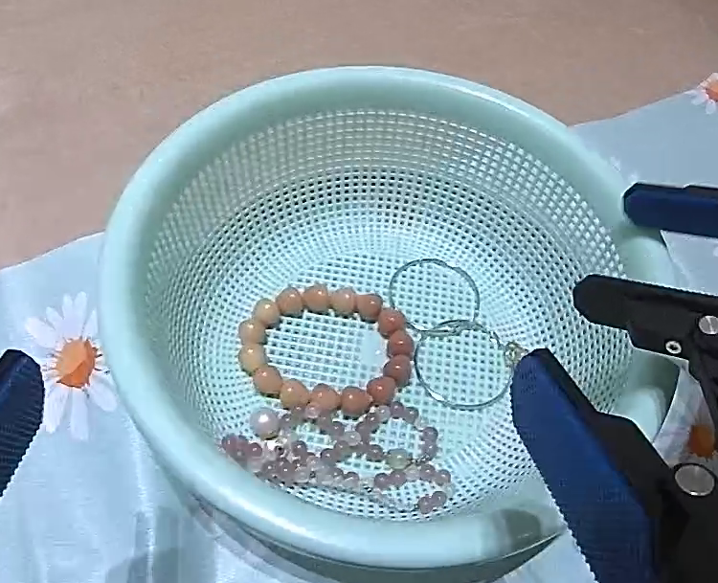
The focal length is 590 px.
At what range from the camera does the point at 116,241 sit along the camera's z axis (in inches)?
7.32

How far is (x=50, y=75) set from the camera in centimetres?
34.5

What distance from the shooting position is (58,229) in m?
0.27

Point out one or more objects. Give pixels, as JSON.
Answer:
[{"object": "mint green mesh basket", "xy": [181, 181]}, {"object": "orange bead bracelet", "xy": [277, 310]}, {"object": "pale pink bead necklace", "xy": [325, 454]}]

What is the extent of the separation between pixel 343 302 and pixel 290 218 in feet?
0.18

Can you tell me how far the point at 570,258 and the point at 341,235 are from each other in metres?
0.11

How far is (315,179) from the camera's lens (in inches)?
11.05

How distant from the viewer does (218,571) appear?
19.9 cm

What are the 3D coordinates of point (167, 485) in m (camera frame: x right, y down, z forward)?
(-0.069, 0.075, 0.205)

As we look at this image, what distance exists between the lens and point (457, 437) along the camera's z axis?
0.787 ft

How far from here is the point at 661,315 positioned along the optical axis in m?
0.16

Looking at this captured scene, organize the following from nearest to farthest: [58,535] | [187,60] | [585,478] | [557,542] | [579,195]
[585,478] < [58,535] < [557,542] < [579,195] < [187,60]

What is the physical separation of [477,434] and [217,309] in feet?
0.41

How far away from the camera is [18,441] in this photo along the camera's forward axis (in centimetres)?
9.6

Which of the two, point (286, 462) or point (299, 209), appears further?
point (299, 209)

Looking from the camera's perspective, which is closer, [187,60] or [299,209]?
[299,209]

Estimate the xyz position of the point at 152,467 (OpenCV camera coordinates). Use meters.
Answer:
(-0.074, 0.068, 0.205)

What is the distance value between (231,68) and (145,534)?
0.954 ft
